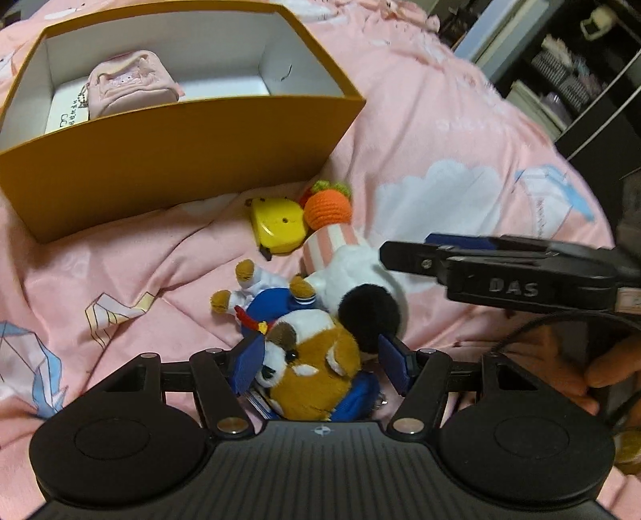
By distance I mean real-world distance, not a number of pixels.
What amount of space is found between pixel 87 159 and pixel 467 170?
0.31m

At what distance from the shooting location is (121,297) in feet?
0.61

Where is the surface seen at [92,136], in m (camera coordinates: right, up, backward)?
(-0.139, 0.079, -0.127)

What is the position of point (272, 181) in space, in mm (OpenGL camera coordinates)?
(-49, 85, -284)

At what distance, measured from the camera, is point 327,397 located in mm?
137

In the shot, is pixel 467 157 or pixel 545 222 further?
pixel 467 157

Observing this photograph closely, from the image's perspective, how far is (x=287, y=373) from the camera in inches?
5.55

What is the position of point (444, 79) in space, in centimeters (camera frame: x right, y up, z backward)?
(15.9, 24.3, -30.7)

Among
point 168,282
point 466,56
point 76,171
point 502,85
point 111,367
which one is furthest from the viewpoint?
point 466,56

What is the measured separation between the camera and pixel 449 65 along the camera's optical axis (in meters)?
0.66

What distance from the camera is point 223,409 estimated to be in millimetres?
65

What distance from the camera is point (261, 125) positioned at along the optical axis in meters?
0.20

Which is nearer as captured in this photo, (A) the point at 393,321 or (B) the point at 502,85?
(A) the point at 393,321

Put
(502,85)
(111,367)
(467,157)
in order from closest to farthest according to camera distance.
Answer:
(111,367), (467,157), (502,85)

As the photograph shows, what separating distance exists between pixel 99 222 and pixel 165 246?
6.5cm

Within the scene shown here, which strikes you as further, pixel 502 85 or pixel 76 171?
pixel 502 85

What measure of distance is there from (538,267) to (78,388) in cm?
26.6

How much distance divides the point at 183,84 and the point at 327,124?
218 millimetres

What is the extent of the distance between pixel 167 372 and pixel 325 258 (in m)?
0.14

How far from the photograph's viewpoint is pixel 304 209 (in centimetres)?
28.0

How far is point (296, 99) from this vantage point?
0.19m

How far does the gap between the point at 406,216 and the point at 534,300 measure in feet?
0.55

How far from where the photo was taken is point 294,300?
0.597ft
